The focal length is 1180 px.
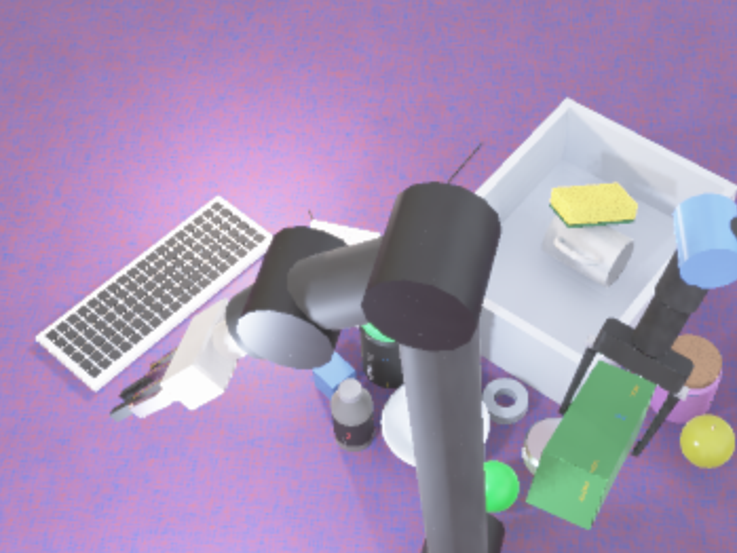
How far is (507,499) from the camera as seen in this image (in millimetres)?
1504

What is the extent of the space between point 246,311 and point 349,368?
0.573 metres

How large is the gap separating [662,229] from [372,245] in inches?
37.58

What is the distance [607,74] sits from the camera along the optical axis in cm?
202.6

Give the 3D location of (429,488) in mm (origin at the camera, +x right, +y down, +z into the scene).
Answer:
(62, 217, 1195)

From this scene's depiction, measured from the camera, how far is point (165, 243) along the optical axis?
1.819m

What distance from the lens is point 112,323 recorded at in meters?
1.733

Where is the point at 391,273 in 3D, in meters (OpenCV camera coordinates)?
(0.018, -0.002, 0.898)

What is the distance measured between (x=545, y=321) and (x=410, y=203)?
0.822 m

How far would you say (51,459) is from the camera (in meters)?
1.622

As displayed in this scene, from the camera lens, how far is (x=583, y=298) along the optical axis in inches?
68.62

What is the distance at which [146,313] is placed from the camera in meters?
1.742

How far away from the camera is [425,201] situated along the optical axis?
0.934 m
